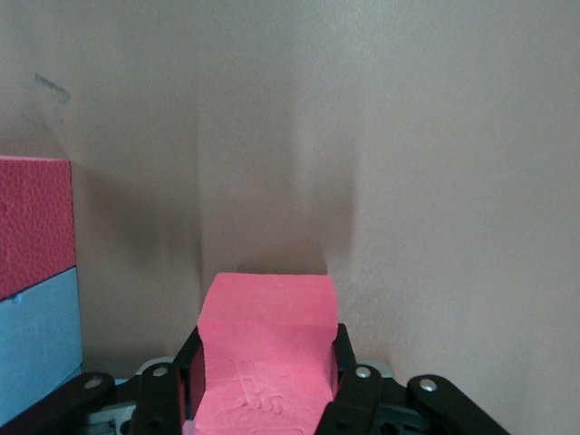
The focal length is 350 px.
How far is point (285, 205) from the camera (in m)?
0.191
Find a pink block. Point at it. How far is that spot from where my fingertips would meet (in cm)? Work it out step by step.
Where the fingertips would meet: at (270, 354), depth: about 16.4 cm
Pink block: at (37, 226), depth: about 16.6 cm
Ahead = object depth - fingertip depth = 16.6 - 16.4 = 0.2 cm
Right of the fingertips: about -11.1 cm
Down from the fingertips: about -6.0 cm
Total distance = sqrt(ahead^2 + right^2 + down^2) = sqrt(0.2^2 + (-11.1)^2 + (-6.0)^2) = 12.6 cm
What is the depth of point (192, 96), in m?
0.182
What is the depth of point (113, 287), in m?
0.198
